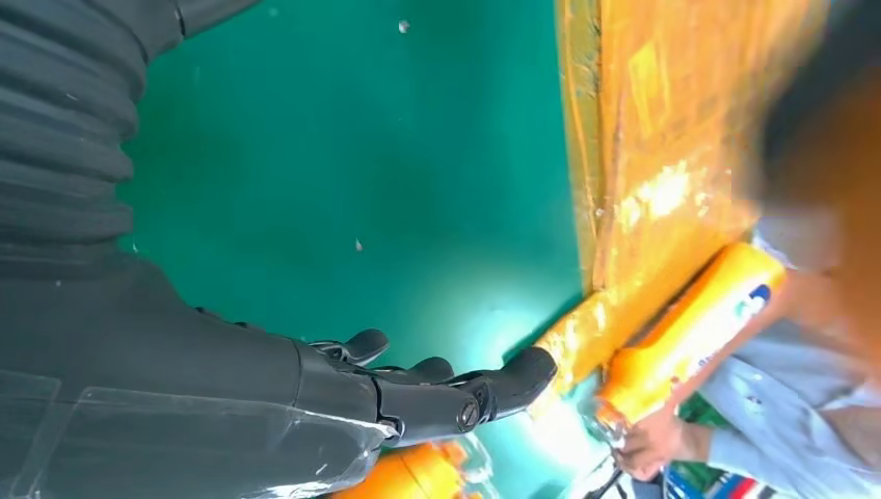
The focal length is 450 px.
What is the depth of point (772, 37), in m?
0.380
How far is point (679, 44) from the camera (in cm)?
31.6
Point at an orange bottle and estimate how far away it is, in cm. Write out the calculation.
Pixel: (744, 285)
Opposite edges: (597, 421), (767, 255)
Size in the image = √((767 − 597)² + (421 − 255)²) = 238 px
Physical size ≈ 26.5 cm
Depth = focal length × physical size ÷ size in the image = 450 × 26.5 ÷ 238 = 50.1 cm
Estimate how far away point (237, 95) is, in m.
0.181
